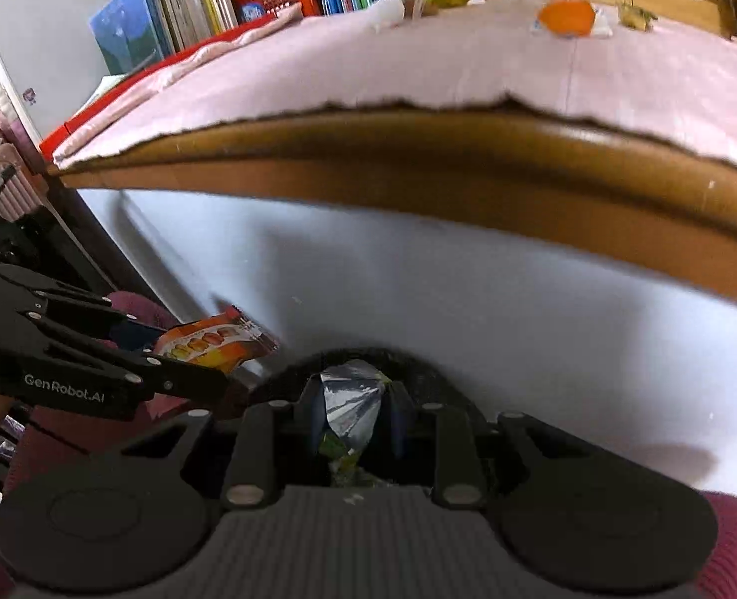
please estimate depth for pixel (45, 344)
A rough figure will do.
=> 10 centimetres.
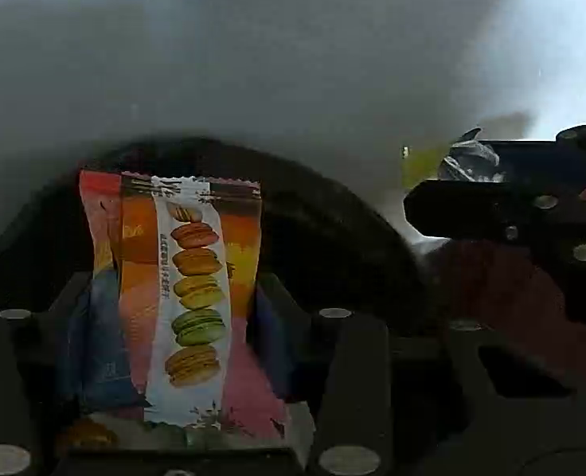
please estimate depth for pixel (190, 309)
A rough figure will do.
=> 14 centimetres.
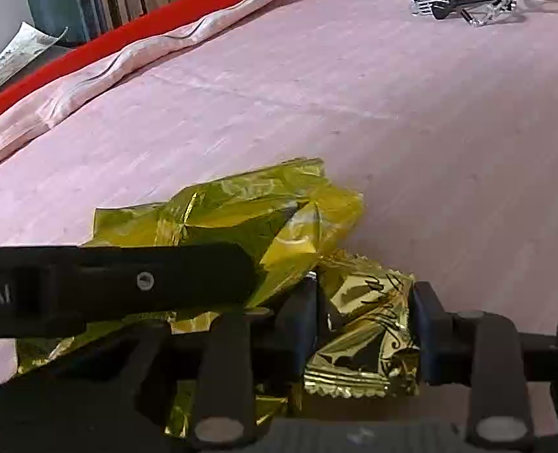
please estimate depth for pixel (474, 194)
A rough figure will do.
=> 20 centimetres.
